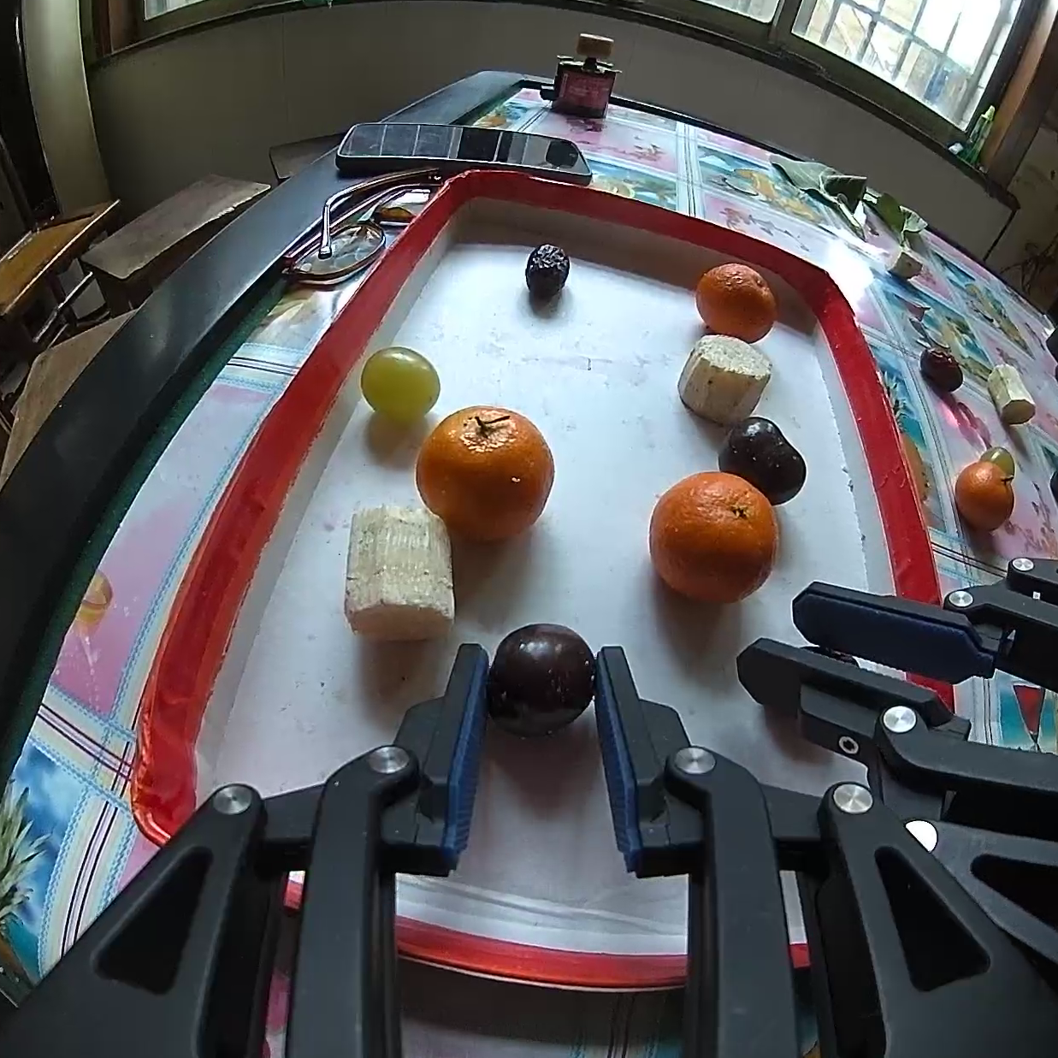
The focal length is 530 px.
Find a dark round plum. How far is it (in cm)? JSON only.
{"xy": [540, 680], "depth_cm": 10.8}
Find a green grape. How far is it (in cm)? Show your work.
Location: (399, 383)
Edge pixels: (378, 416), (418, 353)
Size in the image = sqrt((418 - 378)^2 + (416 - 353)^2) = 75 px
Physical size: about 2.3 cm
Distance from the camera = focal length * physical size / size in the image = 530 * 2.3 / 75 = 16.3 cm
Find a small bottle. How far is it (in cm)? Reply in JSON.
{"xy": [588, 79], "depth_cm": 36.5}
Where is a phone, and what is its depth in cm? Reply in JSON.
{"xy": [462, 150], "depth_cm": 27.4}
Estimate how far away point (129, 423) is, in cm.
14.5
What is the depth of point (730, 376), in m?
0.172
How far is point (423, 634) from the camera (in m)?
0.123
